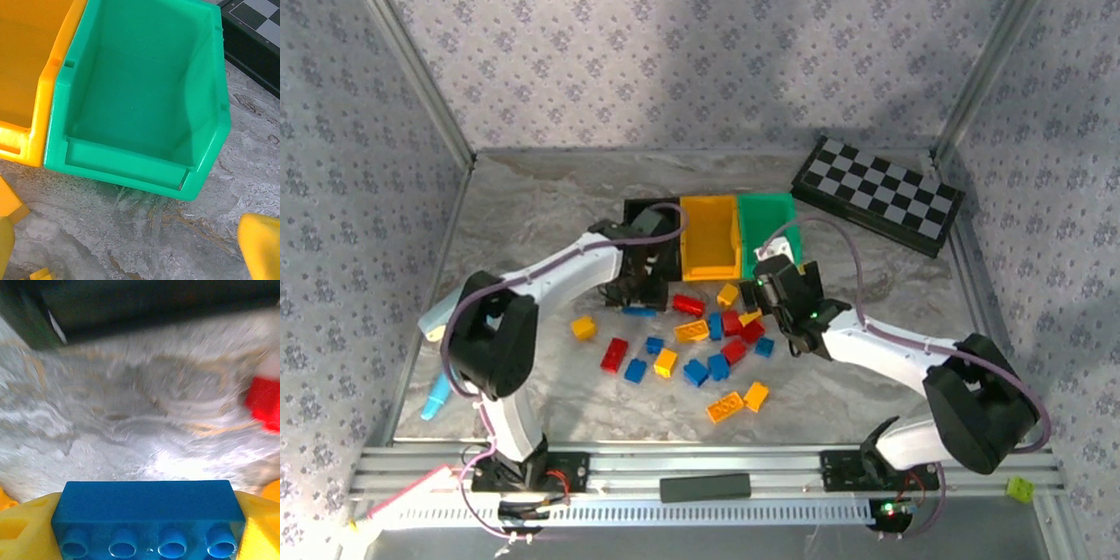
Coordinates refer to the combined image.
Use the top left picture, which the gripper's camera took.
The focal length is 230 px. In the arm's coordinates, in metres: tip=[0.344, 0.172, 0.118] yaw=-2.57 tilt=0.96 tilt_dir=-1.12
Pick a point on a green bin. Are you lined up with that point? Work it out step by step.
Green bin: pixel (140, 110)
Going straight down, the gripper lands at: (105, 245)
Offset right in the image ≈ 0.034 m
Offset up in the image ≈ 0.128 m
Image right, in the arm's axes = (cos(yaw), sin(yaw)) = (cos(-2.57), sin(-2.57)) = (-0.841, -0.541)
Image up, in the arm's axes = (-sin(yaw), cos(yaw)) = (0.541, -0.841)
Move = offset right × image right + offset up × image up = 0.034 × (-0.841, -0.541) + 0.128 × (0.541, -0.841) = (0.041, -0.126) m
Target = tip + move = (0.344, 0.172) + (0.041, -0.126) = (0.385, 0.046) m
Distance to move = √(0.041² + (-0.126)²) = 0.133 m
Lined up (within 0.02 m)? 0.133 ≥ 0.02, so no
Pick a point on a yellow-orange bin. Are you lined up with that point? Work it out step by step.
Yellow-orange bin: pixel (0, 82)
Going straight down, the gripper lands at: (105, 245)
Offset right in the image ≈ -0.108 m
Offset up in the image ≈ 0.145 m
Image right, in the arm's axes = (cos(yaw), sin(yaw)) = (cos(-2.57), sin(-2.57)) = (-0.841, -0.541)
Image up, in the arm's axes = (-sin(yaw), cos(yaw)) = (0.541, -0.841)
Move = offset right × image right + offset up × image up = -0.108 × (-0.841, -0.541) + 0.145 × (0.541, -0.841) = (0.169, -0.064) m
Target = tip + move = (0.344, 0.172) + (0.169, -0.064) = (0.513, 0.108) m
Distance to move = √(0.169² + (-0.064)²) = 0.181 m
Lined up (within 0.02 m)? 0.181 ≥ 0.02, so no
